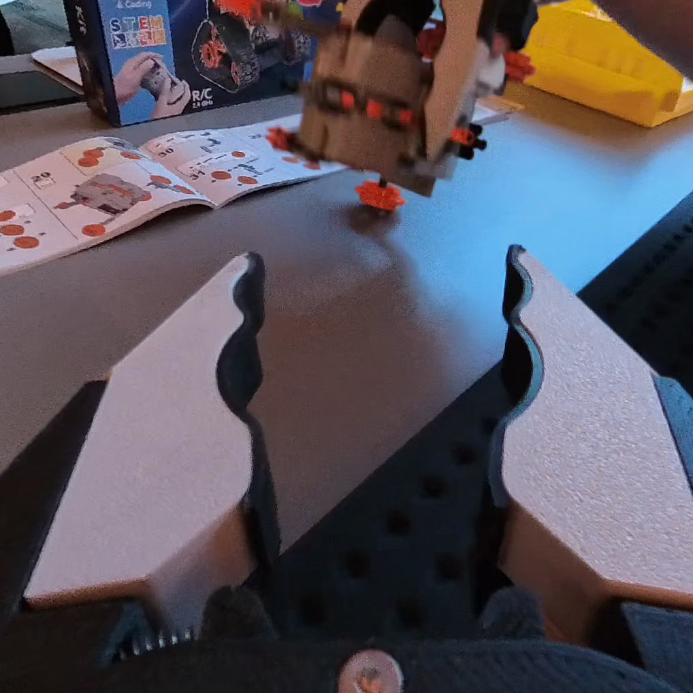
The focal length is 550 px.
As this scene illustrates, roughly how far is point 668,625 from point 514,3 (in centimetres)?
30.9

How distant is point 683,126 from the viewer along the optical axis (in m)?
0.641

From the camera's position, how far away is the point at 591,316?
4.04 inches

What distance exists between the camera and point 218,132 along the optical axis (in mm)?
505

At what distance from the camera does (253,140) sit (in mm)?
500

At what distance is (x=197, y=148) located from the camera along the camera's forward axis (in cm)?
46.6

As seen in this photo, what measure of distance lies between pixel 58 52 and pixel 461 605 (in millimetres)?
734

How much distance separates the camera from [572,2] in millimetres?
786

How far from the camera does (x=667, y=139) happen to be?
0.598 m

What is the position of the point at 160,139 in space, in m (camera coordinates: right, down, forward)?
(-0.159, -0.184, 0.476)

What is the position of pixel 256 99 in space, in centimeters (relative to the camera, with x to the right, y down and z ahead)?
(-9.5, -27.5, 58.6)

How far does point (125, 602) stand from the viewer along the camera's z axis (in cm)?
6.6

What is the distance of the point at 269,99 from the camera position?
1.955 ft

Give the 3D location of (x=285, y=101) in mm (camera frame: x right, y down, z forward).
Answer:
(-65, -278, 595)

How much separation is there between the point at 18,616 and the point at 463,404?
21.2cm
